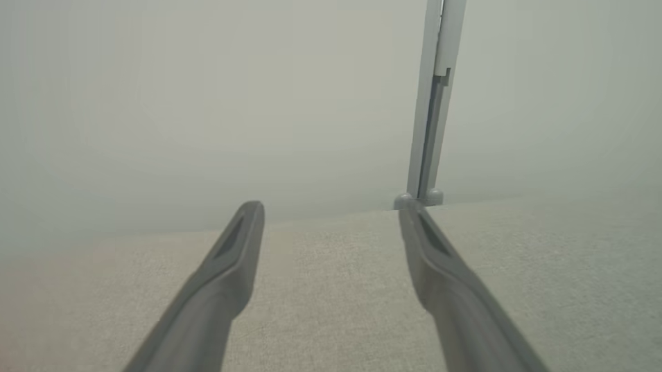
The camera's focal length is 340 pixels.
farther from camera: point column 91, row 315 than the wall at column 171, row 61?
No
Farther one, point column 59, row 328 or point column 335, row 64?
Point column 335, row 64
What is the Euclidean distance between the wall at column 171, row 61 and point column 335, row 64 in centimeters?
27.1 centimetres
How much distance separates the camera from point column 326, row 146 in centimeters?
66.5 centimetres
Compute the depth of point column 312, row 28 in camera coordinates. Give it in centimeters.
56.9 centimetres
how about point column 403, row 271, is it farther than 13 centimetres from the camera
Yes
